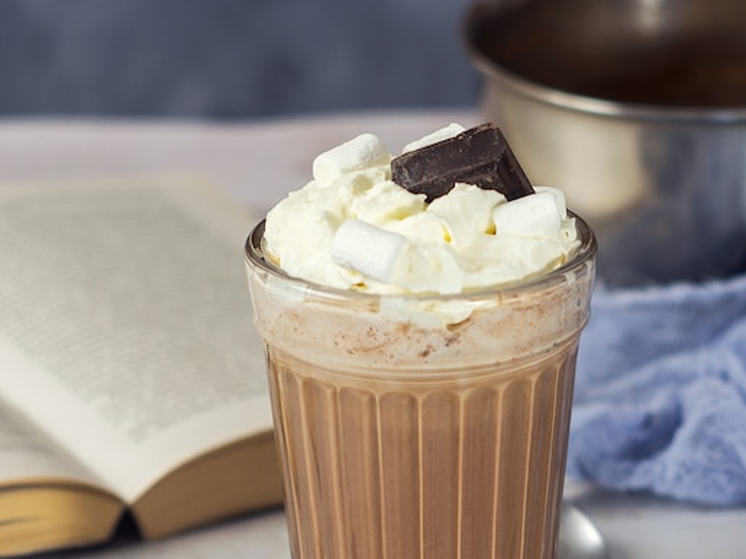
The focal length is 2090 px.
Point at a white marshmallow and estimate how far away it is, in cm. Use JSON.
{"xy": [368, 249], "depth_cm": 44.7}
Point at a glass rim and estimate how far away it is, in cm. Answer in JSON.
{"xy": [462, 296], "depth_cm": 45.2}
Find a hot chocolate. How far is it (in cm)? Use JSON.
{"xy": [425, 481], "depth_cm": 47.9}
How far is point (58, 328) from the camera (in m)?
0.652
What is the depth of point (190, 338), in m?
0.660
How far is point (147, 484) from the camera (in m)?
0.600
